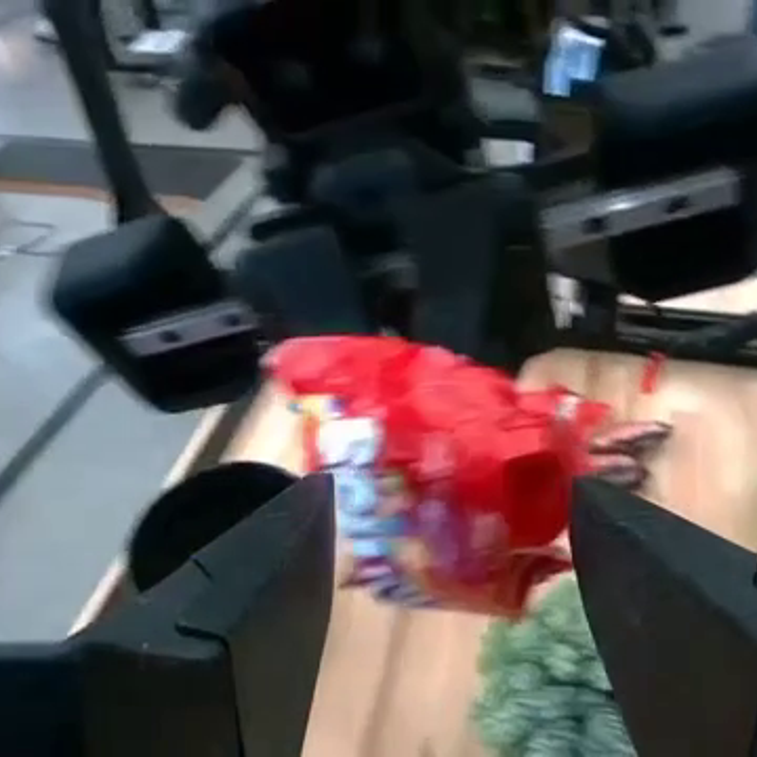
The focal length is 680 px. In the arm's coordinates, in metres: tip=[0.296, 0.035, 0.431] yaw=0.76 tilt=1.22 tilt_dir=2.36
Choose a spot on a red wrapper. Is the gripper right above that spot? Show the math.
Red wrapper: at (451, 451)
Spot straight below the gripper: (455, 504)
Gap right in the image ≈ 0.000 m
Gap up in the image ≈ 0.007 m
Image right, in the arm's axes = (cos(yaw), sin(yaw)) = (cos(0.76), sin(0.76)) = (0.725, 0.689)
Image up, in the arm's axes = (-sin(yaw), cos(yaw)) = (-0.689, 0.725)
Move = gap right * image right + gap up * image up = 0.000 * (0.725, 0.689) + 0.007 * (-0.689, 0.725) = (-0.005, 0.005) m
Target = tip + move = (0.296, 0.035) + (-0.005, 0.005) = (0.291, 0.040) m
Distance to move = sqrt((-0.005)^2 + 0.005^2) = 0.007 m
Lined up (within 0.02 m)? 0.007 < 0.02, so yes
